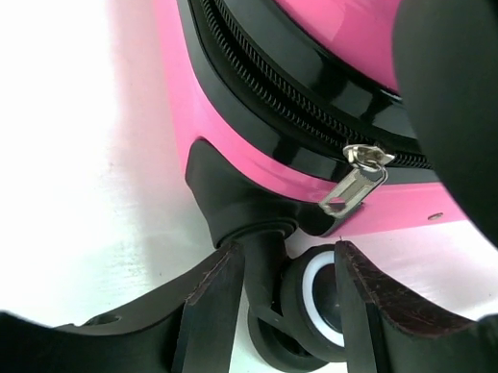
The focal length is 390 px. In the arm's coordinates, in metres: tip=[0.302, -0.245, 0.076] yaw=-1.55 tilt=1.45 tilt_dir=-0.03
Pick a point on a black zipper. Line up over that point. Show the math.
Black zipper: at (278, 94)
Where the gripper would land: (258, 269)
Offset right in the picture: about -0.016 m (measured parallel to the ground, though from here the point appears right of the landing spot)
Offset up in the picture: about 0.031 m
Picture right, in the arm's axes = (cos(yaw), sin(yaw)) = (cos(-1.55), sin(-1.55)) = (0.021, -1.000)
Picture up, in the arm's axes = (-sin(yaw), cos(yaw)) = (1.000, 0.021)
Move = offset right * picture right + offset up * picture up = -0.016 * (0.021, -1.000) + 0.031 * (1.000, 0.021) = (0.031, 0.017) m
Target = tip + move = (0.302, -0.245) + (0.031, 0.017) = (0.333, -0.228) m
Distance to move = sqrt(0.031^2 + 0.017^2) = 0.035 m
Already lined up (within 0.02 m)? 0.035 >= 0.02, so no
